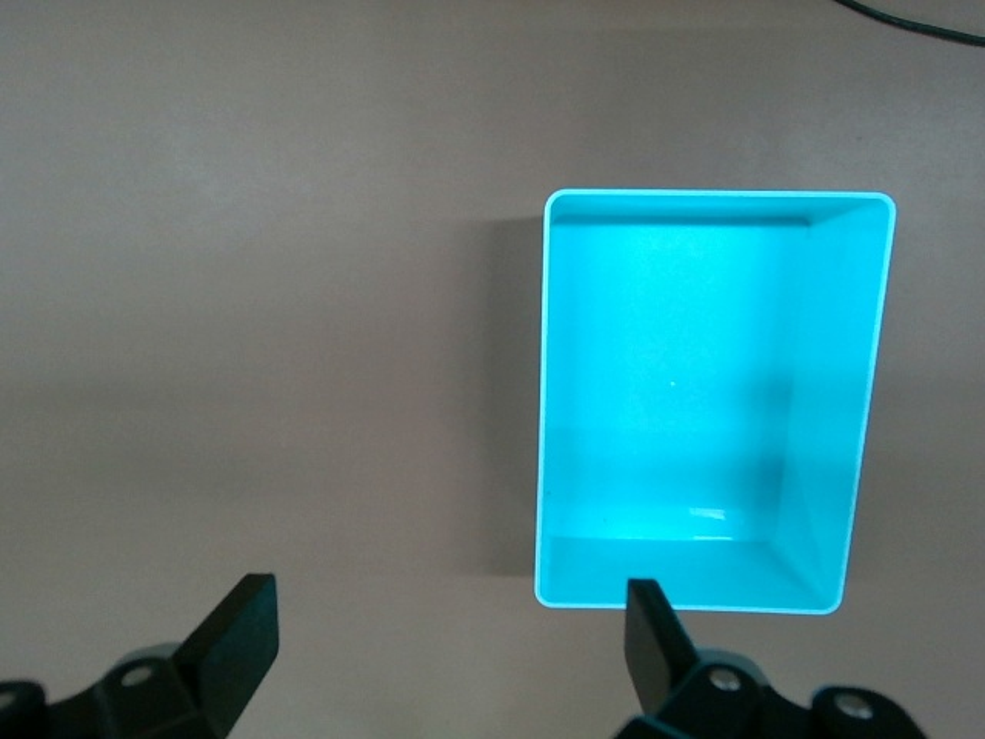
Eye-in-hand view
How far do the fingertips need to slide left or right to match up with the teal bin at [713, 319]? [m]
0.190 m to the right

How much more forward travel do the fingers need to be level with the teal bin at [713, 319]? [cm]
About 32.7 cm

